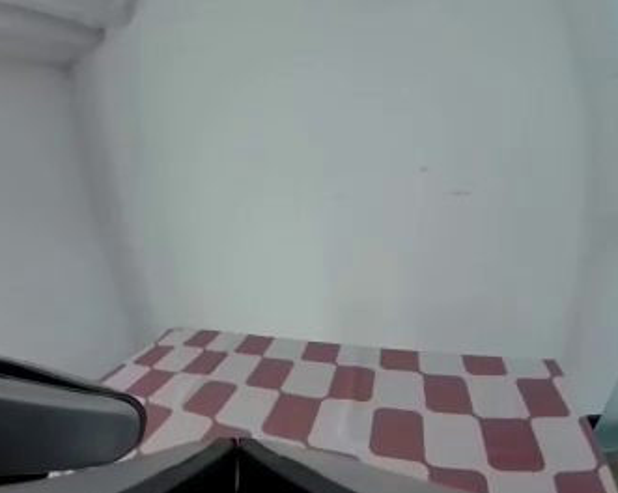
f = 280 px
- the spot at (70, 152) depth from viewpoint: 1.127 m
- depth reading for the spot at (230, 363): 0.475 m
- deeper of the spot at (124, 114) and the spot at (295, 43): the spot at (124, 114)
- distance from the spot at (402, 309) to the spot at (124, 114): 1.462 m
